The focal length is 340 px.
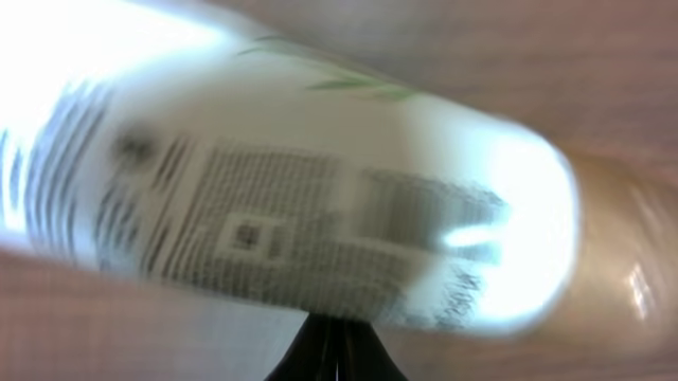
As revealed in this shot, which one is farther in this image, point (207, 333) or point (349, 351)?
point (207, 333)

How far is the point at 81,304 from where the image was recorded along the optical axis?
109 millimetres

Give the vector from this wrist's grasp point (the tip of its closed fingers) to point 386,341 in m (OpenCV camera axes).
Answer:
(0.018, 0.019, 0.026)

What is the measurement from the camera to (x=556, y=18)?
0.10 m

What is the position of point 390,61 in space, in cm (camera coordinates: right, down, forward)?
(1.6, -3.7, 10.0)

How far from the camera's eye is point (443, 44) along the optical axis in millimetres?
100

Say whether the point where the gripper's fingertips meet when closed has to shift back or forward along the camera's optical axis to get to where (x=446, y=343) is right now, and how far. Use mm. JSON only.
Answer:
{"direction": "forward", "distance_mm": 28}

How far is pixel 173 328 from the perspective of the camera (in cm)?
11.3

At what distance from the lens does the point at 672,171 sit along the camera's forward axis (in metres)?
0.12

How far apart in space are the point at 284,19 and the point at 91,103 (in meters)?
0.06

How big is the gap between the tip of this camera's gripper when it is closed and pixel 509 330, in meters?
0.07

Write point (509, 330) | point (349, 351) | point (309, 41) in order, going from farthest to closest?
1. point (509, 330)
2. point (309, 41)
3. point (349, 351)

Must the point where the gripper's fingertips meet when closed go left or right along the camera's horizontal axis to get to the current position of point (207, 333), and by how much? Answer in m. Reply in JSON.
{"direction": "left", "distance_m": 0.043}

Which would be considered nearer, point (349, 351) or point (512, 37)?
point (349, 351)

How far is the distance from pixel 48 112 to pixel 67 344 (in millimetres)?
75

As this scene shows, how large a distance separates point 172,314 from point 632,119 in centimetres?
16.3

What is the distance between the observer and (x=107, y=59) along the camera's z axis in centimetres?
9.3

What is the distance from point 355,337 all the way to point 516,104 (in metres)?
0.09

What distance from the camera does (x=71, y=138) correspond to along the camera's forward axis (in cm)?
9.3

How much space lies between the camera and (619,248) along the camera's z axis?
11.7 centimetres

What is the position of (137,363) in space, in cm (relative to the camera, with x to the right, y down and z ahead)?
(-6.7, 5.9, 11.5)

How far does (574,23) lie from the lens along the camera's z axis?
10.2 cm

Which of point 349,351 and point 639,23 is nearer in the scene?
point 349,351

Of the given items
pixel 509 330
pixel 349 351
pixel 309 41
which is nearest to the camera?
pixel 349 351

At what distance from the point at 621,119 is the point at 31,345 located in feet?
0.67

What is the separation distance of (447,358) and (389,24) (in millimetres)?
115

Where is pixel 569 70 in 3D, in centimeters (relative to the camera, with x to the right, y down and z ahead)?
(7.2, -3.7, 10.5)
